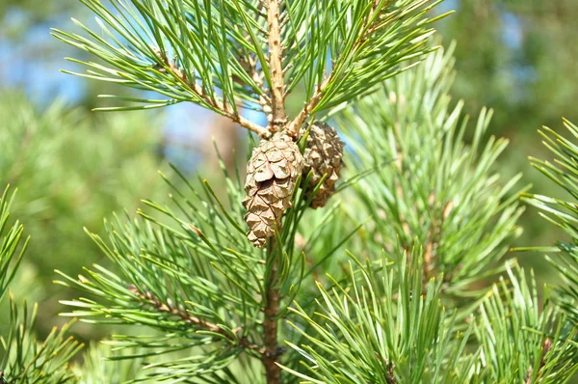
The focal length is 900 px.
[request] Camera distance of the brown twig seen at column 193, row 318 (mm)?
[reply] The depth is 363 mm.
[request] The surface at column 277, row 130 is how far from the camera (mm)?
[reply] Somewhere near 335 mm.
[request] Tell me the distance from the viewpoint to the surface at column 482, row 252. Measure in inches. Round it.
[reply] I'd estimate 17 in.
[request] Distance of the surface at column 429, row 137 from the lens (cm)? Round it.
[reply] 46 cm from the camera.
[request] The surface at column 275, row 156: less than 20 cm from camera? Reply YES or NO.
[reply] NO
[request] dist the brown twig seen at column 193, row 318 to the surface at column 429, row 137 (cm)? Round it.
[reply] My estimate is 16 cm.
